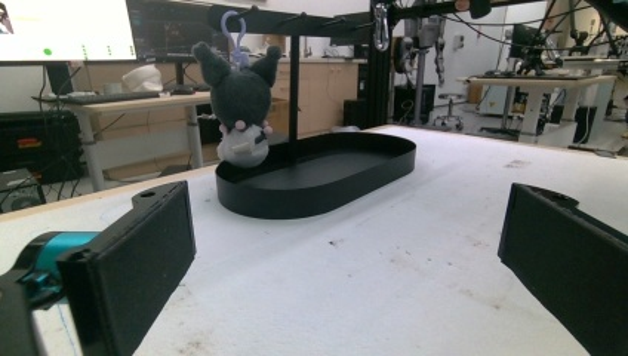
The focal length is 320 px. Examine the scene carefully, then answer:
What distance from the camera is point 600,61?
4.908 feet

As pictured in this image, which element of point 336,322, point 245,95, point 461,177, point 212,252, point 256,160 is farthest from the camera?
point 461,177

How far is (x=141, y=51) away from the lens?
1.62 metres

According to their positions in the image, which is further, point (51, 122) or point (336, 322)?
point (51, 122)

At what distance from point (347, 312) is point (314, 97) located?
3249mm

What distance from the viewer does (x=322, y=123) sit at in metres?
3.44

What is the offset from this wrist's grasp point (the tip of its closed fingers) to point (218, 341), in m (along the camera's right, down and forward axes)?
(-0.060, 0.078, 0.053)

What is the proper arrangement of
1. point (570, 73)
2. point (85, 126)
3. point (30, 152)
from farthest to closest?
point (30, 152) > point (570, 73) > point (85, 126)

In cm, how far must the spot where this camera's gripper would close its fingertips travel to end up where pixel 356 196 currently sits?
22.9

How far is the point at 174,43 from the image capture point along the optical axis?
173.4cm

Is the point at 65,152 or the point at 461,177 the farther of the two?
the point at 65,152

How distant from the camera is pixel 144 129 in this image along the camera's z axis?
2227 mm

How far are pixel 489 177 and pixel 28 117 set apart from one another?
264.1cm

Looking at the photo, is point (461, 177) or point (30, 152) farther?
point (30, 152)

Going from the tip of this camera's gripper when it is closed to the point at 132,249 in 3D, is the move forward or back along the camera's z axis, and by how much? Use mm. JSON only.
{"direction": "back", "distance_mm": 48}

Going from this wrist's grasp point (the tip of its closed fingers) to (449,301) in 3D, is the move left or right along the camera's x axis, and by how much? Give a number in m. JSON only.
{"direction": "right", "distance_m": 0.073}

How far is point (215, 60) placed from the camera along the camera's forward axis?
313 millimetres

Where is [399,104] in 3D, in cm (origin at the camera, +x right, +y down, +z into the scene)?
(99.2, -85.9, 376.4)

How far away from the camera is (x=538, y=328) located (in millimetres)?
174

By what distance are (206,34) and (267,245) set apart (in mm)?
1899

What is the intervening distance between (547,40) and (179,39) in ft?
6.97

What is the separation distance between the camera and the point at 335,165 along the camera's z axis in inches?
18.18

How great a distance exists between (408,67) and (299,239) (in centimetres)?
369.5

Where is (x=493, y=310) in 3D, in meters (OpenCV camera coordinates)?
(0.105, 0.078, 0.187)

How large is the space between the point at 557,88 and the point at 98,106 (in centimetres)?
214.3

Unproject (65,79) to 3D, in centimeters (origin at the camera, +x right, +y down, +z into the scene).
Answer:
(-111.7, -44.2, 143.1)

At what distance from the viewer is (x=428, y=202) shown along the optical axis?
0.34 meters
